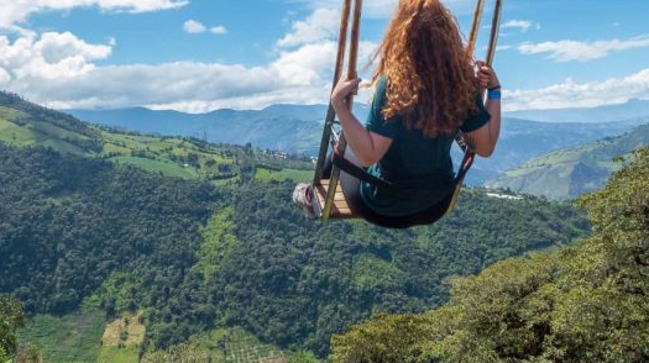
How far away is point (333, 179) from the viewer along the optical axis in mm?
3699

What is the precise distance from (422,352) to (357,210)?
2005 cm

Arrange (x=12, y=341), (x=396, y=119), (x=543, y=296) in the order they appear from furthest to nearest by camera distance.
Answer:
(x=12, y=341) > (x=543, y=296) > (x=396, y=119)

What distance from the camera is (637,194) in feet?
49.8

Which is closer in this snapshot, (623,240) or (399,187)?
(399,187)

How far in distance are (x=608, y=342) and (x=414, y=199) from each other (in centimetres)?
1331

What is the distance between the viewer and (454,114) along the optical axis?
3094 millimetres

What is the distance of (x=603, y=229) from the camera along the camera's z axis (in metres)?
16.0

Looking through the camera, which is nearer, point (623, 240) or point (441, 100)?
point (441, 100)

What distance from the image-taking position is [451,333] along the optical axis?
2120 cm

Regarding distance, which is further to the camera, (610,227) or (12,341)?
(12,341)

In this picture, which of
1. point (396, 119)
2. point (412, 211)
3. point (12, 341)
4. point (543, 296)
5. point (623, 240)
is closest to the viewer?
point (396, 119)

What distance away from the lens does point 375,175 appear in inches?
135

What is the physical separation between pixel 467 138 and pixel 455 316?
1869cm

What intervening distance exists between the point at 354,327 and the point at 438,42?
23.3 metres

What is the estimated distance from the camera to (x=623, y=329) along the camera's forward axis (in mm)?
13866

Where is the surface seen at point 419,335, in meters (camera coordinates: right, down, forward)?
(4.26, 6.85, 23.67)

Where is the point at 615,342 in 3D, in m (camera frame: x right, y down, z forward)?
(7.68, 4.23, 14.11)

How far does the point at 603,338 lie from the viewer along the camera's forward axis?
594 inches

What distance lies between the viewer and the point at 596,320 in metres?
14.2

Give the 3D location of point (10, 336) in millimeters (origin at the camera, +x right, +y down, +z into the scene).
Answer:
(-16484, 8097, 27093)

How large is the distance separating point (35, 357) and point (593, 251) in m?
33.3

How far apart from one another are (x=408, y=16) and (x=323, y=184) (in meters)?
1.87
